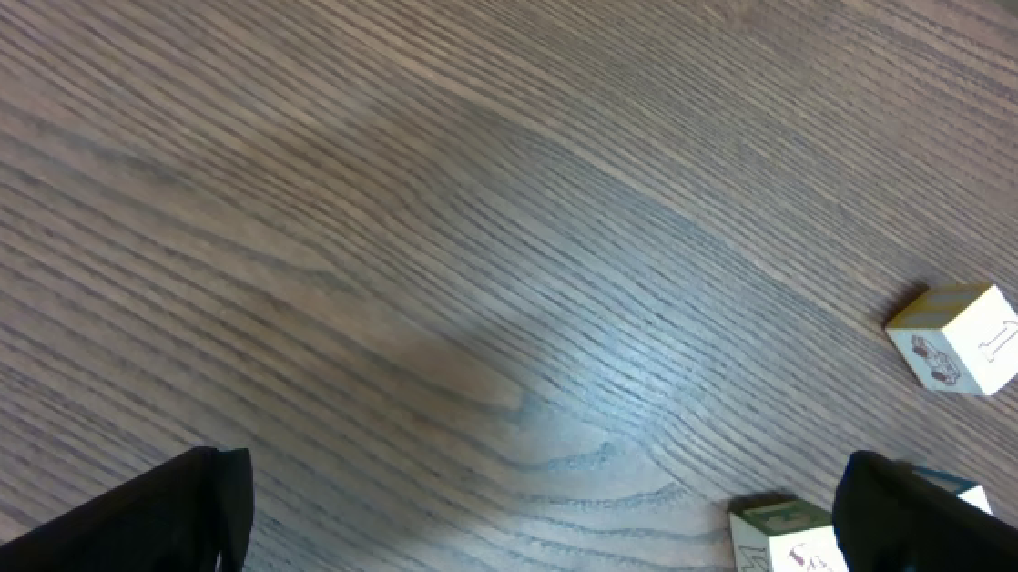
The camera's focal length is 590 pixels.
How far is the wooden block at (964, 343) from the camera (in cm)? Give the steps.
Real span: about 4.2 cm
Opposite edges: (929, 292), (997, 389)
Apparent span = sqrt((997 - 929)^2 + (389 - 292)^2) = 118 px
Distance = focal length * real span / apparent span = 590 * 4.2 / 118 = 21.0 cm
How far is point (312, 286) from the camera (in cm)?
21.2
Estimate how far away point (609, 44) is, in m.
0.236
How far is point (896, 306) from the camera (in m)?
0.243
